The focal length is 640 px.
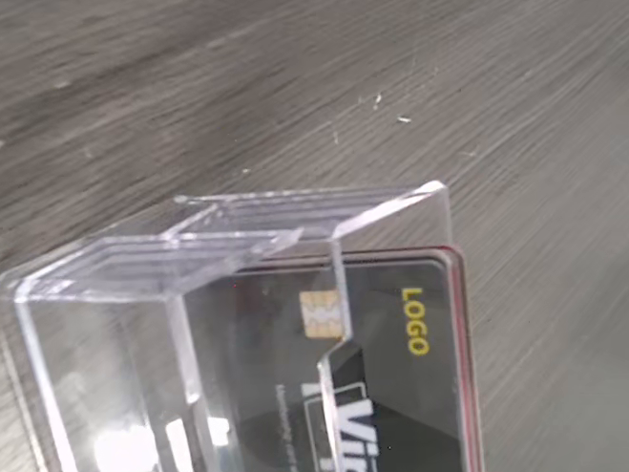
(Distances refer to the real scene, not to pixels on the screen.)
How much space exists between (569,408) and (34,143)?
355 millimetres

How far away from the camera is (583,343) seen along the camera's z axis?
420 mm

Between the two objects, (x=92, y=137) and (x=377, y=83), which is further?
(x=377, y=83)

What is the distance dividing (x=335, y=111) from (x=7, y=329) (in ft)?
0.426

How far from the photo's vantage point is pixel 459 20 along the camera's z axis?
0.927 ft

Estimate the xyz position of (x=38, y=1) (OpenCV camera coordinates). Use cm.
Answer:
(-6.1, -5.0, 13.5)

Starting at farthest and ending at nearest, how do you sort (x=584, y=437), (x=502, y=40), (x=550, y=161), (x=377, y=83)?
1. (x=584, y=437)
2. (x=550, y=161)
3. (x=502, y=40)
4. (x=377, y=83)

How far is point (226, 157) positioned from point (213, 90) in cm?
1.8

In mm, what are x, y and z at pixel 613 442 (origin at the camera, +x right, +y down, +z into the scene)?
(179, 125, 475)

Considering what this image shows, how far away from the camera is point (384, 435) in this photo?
6.12 inches

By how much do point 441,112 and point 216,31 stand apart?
4.81 inches

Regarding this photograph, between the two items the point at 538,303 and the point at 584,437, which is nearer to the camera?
the point at 538,303

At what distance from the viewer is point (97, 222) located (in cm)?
15.1

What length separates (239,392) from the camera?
0.159m

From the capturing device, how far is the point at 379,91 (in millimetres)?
242

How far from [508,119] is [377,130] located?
3.97 inches

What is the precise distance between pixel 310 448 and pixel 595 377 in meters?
0.325

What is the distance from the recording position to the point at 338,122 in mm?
224

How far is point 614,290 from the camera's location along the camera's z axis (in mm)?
458

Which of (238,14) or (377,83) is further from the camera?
(377,83)

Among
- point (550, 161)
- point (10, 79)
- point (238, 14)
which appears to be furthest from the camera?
point (550, 161)

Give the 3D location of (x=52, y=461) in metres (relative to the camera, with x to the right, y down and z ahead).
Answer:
(-0.063, 0.052, 0.144)

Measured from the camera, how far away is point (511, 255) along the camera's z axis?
33.6 centimetres
